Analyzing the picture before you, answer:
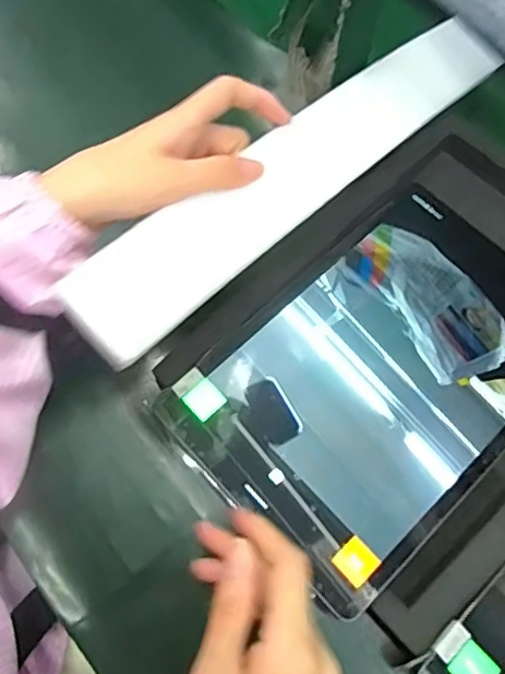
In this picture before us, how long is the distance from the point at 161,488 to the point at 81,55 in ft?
1.53

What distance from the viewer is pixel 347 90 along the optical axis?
0.40 metres

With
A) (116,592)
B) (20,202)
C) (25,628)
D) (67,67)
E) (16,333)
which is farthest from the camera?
(67,67)

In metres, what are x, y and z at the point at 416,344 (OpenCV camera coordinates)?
(0.106, 0.004, 0.420)

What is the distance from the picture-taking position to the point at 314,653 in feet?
0.92

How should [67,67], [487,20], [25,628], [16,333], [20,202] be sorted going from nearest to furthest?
[20,202] < [16,333] < [25,628] < [487,20] < [67,67]

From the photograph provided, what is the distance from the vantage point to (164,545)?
0.41m

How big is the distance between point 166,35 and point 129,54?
0.144 ft

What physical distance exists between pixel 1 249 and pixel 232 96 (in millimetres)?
155

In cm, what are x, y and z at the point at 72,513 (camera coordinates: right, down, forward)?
(-11.9, 11.5, 41.1)

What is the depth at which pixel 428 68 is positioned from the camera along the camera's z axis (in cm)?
43.9

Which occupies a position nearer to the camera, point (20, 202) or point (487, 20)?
point (20, 202)

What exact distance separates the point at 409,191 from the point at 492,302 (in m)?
0.10

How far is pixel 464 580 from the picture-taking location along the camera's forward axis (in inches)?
14.63

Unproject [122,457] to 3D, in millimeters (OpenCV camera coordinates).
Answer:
(-87, 79, 419)

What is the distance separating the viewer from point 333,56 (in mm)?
399

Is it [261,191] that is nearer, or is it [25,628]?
[261,191]

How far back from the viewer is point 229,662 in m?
0.28

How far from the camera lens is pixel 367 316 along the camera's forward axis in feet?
1.39

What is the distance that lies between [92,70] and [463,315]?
459mm

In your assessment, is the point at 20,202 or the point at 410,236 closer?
the point at 20,202

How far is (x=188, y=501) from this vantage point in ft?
1.36

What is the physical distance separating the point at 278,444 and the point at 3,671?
0.19m
